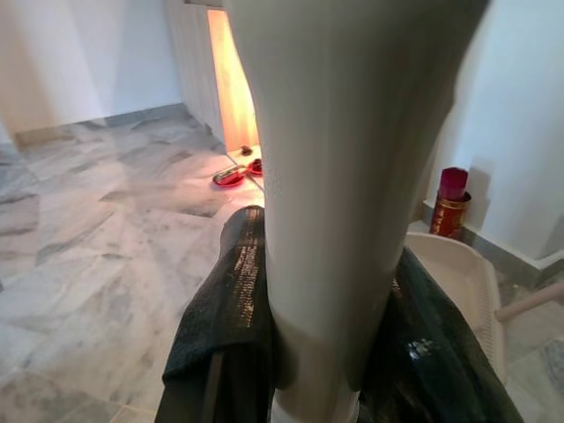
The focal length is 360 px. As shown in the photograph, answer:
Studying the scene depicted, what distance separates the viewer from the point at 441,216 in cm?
117.1

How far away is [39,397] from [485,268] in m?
1.077

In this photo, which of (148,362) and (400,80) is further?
(148,362)

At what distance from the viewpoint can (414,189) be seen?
2.46 inches

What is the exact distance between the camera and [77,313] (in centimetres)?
110.0

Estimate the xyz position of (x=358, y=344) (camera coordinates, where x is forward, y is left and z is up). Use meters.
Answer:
(0.061, -0.013, -0.023)

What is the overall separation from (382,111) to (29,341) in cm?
128.7

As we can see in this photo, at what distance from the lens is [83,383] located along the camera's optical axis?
0.916 meters

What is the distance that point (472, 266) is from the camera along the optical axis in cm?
65.8

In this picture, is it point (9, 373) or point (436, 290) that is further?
point (9, 373)

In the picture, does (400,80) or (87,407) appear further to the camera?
(87,407)

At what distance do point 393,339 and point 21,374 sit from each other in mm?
1212

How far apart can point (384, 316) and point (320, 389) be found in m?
0.019

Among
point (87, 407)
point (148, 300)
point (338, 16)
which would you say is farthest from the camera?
point (148, 300)

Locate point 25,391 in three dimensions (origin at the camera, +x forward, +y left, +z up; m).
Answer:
(0.904, 0.661, -0.461)

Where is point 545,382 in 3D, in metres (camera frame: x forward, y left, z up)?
(0.877, -0.647, -0.423)

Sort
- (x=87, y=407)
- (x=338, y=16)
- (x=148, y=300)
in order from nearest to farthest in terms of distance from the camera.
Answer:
(x=338, y=16) < (x=87, y=407) < (x=148, y=300)

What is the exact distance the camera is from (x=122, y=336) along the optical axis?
102.4 centimetres

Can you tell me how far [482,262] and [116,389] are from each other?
0.907 metres

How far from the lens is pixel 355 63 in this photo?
0.165 feet

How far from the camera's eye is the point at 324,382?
0.066m

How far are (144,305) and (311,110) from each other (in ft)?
3.913

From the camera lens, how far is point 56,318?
3.565 ft
